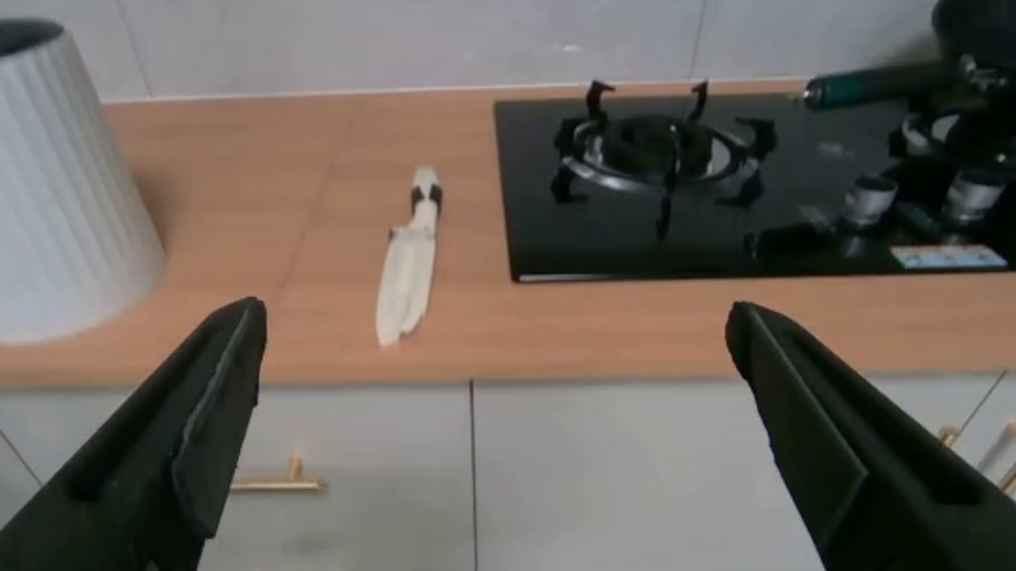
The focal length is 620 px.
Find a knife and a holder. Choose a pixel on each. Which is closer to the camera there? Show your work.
Knife: at (408, 278), depth ≈ 49.9 cm
Holder: at (15, 175), depth ≈ 40.8 cm
Depths: 40.8 < 49.9
Closer to the camera: holder
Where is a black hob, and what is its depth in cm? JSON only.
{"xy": [759, 156], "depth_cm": 67.2}
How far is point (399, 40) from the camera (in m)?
0.889
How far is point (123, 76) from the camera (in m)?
0.922
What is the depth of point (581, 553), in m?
0.714
